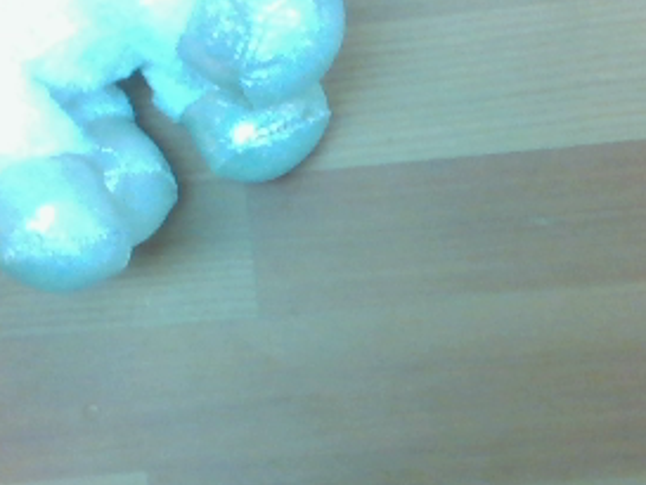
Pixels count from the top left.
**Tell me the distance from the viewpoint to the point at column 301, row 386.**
43.1 cm.

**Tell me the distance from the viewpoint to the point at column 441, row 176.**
43.1 cm.

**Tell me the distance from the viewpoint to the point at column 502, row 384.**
42.8 cm.

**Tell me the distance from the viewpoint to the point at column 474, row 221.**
43.0 cm.

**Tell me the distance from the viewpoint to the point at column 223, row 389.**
43.2 cm.

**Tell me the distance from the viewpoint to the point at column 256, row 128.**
39.3 cm.

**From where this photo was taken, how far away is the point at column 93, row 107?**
40.4 cm.

